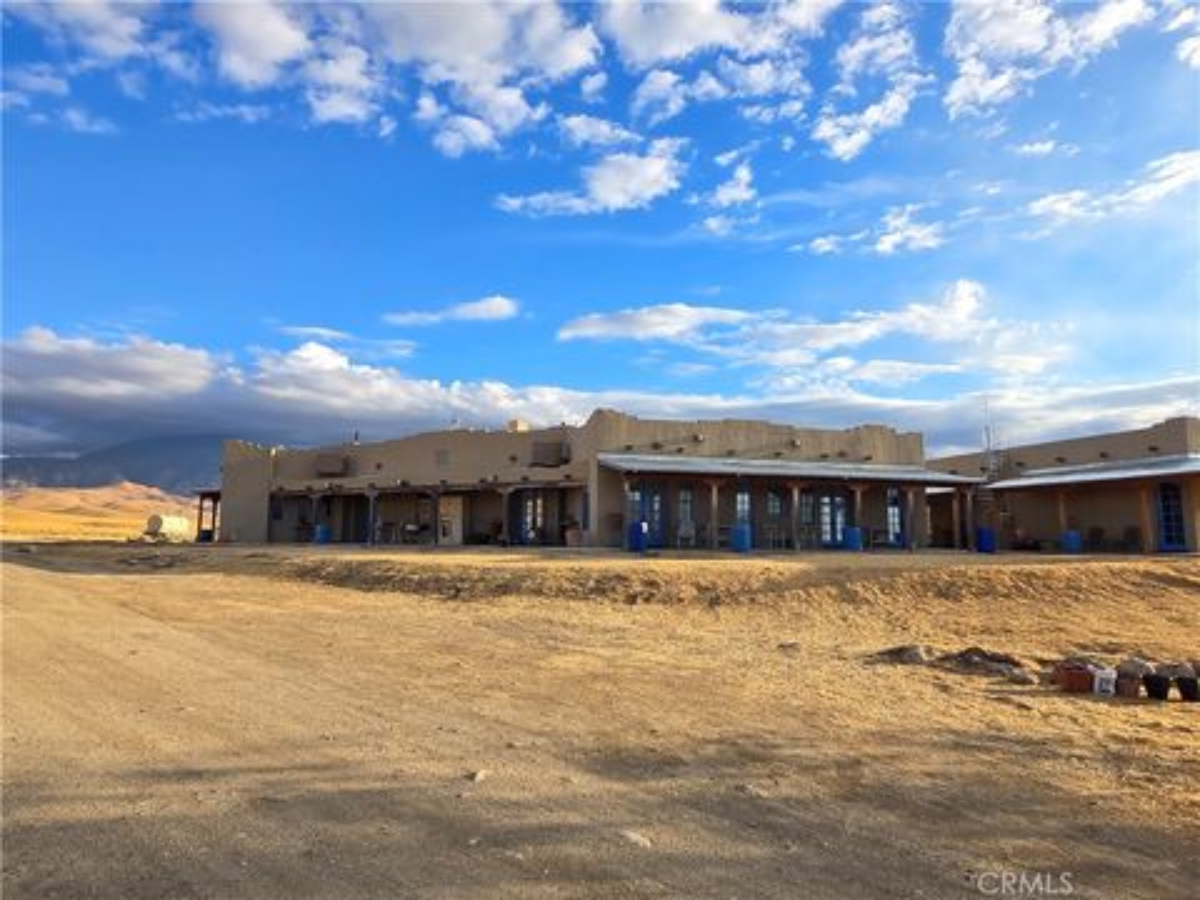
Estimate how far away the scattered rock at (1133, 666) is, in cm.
963.3
